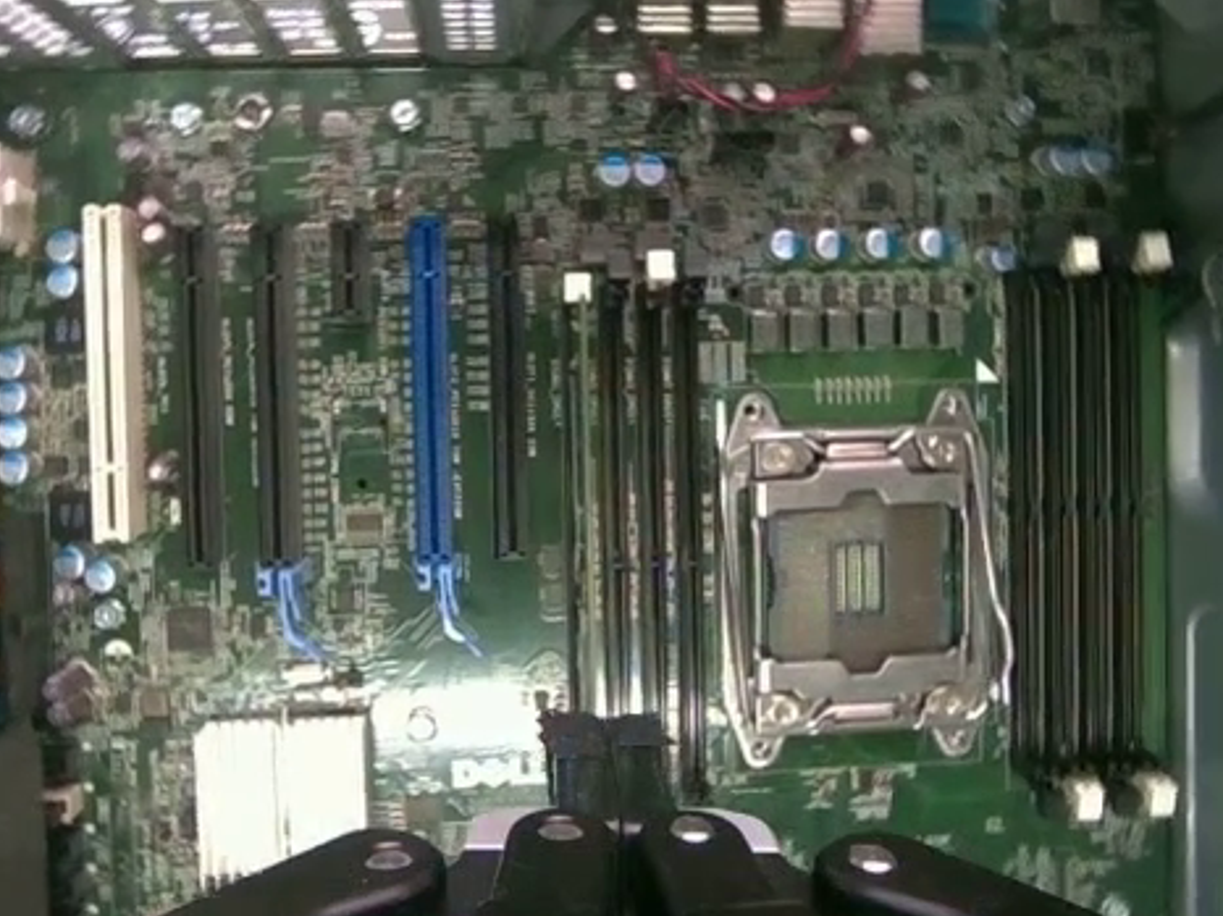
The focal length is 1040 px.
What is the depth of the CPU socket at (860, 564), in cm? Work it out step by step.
Real span ~ 8.4 cm
Edge pixels: (853, 429), (869, 730)
Apparent span = sqrt((869 - 853)**2 + (730 - 429)**2) = 301 px
Depth = focal length * real span / apparent span = 1040 * 8.4 / 301 = 29.0 cm
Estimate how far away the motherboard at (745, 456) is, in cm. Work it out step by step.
Real span ~ 31.6 cm
Edge pixels: (6, 483), (1160, 441)
Apparent span = sqrt((1160 - 6)**2 + (483 - 441)**2) = 1155 px
Depth = focal length * real span / apparent span = 1040 * 31.6 / 1155 = 28.5 cm
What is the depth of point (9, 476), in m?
0.267
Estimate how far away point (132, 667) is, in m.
0.278
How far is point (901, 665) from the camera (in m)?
0.285
